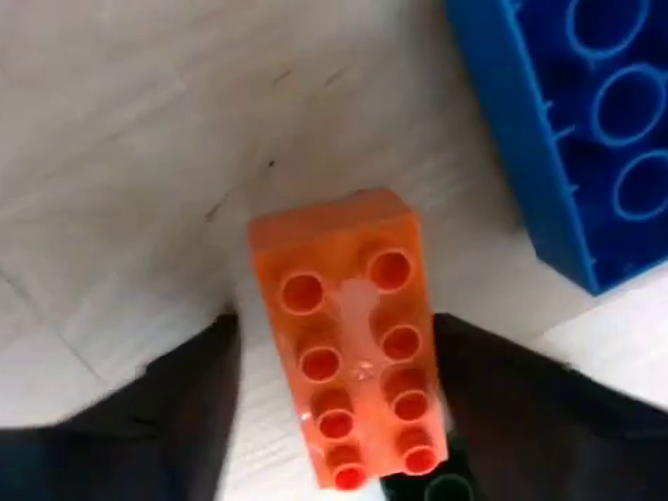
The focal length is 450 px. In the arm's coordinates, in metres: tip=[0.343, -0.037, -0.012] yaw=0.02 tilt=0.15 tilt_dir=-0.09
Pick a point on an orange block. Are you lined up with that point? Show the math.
Orange block: pixel (338, 259)
Where the gripper would land: (335, 328)
Offset right in the picture ≈ -0.005 m
Offset up in the picture ≈ 0.027 m
Picture right, in the arm's axes = (cos(yaw), sin(yaw)) = (cos(0.02), sin(0.02)) = (1.000, 0.020)
Picture up, in the arm's axes = (-sin(yaw), cos(yaw)) = (-0.020, 1.000)
Move = offset right * picture right + offset up * picture up = -0.005 * (1.000, 0.020) + 0.027 * (-0.020, 1.000) = (-0.006, 0.027) m
New position = tip + move = (0.343, -0.037) + (-0.006, 0.027) = (0.337, -0.010) m
Length of the move = sqrt((-0.006)^2 + 0.027^2) = 0.028 m
Lined up (within 0.02 m)? 0.028 >= 0.02, so no
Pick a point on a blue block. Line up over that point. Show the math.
Blue block: pixel (601, 181)
Where the gripper would land: (335, 328)
Offset right in the picture ≈ 0.038 m
Offset up in the picture ≈ 0.041 m
Picture right, in the arm's axes = (cos(yaw), sin(yaw)) = (cos(0.02), sin(0.02)) = (1.000, 0.020)
Picture up, in the arm's axes = (-sin(yaw), cos(yaw)) = (-0.020, 1.000)
Move = offset right * picture right + offset up * picture up = 0.038 * (1.000, 0.020) + 0.041 * (-0.020, 1.000) = (0.037, 0.042) m
New position = tip + move = (0.343, -0.037) + (0.037, 0.042) = (0.380, 0.005) m
Length of the move = sqrt(0.037^2 + 0.042^2) = 0.056 m
Lined up before the move (within 0.02 m)? 0.056 >= 0.02, so no
